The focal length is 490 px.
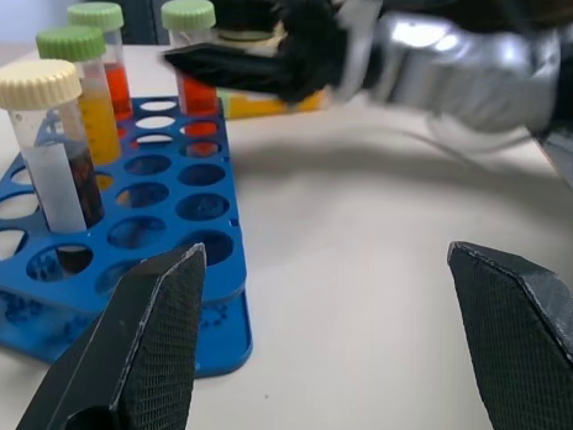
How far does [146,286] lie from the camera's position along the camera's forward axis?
0.253ft

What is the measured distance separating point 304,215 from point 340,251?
4.5 centimetres

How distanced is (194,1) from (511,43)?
21.6 cm

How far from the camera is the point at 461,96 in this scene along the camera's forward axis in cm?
33.2

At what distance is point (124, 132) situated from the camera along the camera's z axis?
342mm

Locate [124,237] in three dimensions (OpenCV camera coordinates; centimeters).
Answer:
(-8.1, 1.2, 24.4)

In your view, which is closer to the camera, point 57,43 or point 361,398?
point 361,398

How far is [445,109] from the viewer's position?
34.3cm

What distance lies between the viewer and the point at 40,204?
22.7cm

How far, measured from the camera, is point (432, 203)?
346 millimetres

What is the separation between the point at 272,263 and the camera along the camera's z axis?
0.289 m

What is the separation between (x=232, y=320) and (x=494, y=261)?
0.175 meters

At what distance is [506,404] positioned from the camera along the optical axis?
0.079 meters

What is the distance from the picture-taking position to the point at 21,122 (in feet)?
0.664

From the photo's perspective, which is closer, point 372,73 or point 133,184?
point 133,184

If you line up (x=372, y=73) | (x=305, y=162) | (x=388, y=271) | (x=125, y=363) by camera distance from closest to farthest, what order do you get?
(x=125, y=363) < (x=388, y=271) < (x=372, y=73) < (x=305, y=162)

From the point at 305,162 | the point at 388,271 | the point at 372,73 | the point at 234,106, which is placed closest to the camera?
the point at 388,271

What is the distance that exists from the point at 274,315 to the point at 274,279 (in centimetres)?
2.8

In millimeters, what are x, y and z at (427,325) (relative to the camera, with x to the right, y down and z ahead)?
(72, 56, 247)

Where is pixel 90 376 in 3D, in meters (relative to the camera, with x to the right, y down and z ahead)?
(-0.025, 0.021, 0.063)

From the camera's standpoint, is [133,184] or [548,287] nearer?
[548,287]

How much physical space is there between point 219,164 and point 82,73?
9.0 centimetres

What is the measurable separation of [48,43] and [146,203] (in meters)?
0.097
